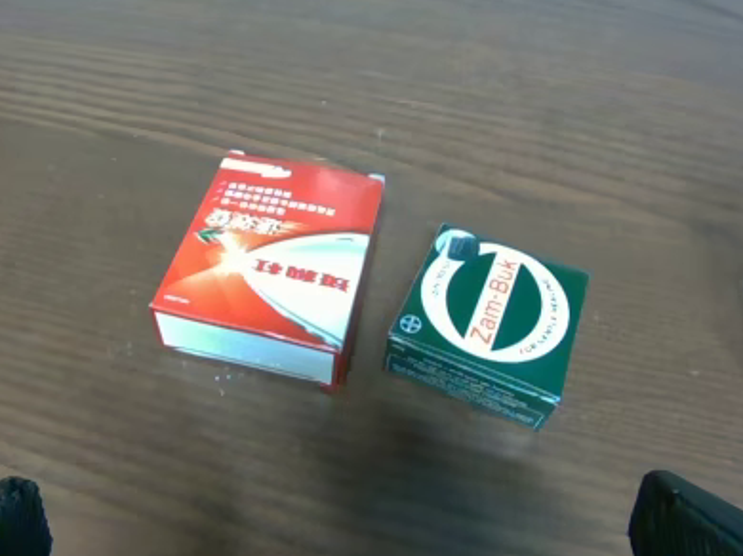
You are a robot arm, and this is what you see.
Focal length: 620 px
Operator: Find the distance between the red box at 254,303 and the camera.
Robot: 22 centimetres.
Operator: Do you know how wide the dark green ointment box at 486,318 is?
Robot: 6 centimetres.
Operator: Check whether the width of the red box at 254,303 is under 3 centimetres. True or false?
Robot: False.
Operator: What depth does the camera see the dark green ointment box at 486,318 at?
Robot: 23 centimetres.
